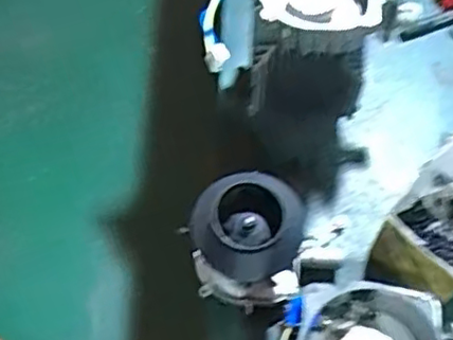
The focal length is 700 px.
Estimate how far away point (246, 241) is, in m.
0.65
